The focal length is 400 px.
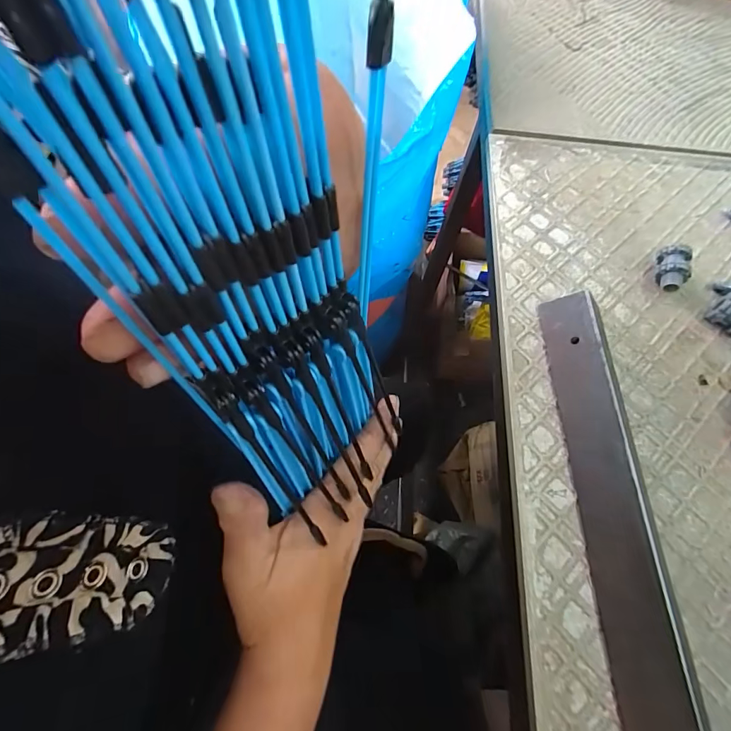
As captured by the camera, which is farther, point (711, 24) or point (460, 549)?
point (460, 549)

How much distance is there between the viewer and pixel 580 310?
0.30 metres

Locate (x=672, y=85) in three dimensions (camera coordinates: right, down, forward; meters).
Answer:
(0.325, -0.297, 0.430)

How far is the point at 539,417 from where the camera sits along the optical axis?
28.5cm

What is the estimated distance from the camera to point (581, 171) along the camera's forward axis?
37.8 centimetres

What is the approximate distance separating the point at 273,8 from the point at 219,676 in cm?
29.0

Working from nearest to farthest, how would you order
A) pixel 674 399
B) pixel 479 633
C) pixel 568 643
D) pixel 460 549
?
pixel 568 643, pixel 674 399, pixel 479 633, pixel 460 549

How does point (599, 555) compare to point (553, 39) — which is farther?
point (553, 39)

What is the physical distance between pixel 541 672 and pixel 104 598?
232mm

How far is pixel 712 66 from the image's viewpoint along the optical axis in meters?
0.45

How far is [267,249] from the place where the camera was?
0.351 ft

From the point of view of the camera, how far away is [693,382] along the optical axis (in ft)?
0.99

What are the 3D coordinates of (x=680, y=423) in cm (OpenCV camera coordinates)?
(22.4, 4.1, 29.0)

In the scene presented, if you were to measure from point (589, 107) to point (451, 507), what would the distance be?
82.4 cm

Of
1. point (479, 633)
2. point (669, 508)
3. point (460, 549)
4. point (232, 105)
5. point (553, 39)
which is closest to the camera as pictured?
point (232, 105)

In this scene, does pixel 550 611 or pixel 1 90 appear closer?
pixel 1 90

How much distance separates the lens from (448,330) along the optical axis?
101.9 centimetres

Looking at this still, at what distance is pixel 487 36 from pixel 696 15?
261mm

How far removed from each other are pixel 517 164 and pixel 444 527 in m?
0.74

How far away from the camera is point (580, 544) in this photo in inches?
10.03

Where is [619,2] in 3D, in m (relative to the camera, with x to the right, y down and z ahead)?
(0.301, -0.432, 0.482)

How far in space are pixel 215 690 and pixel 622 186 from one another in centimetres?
49.4

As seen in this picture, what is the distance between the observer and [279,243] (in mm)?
108
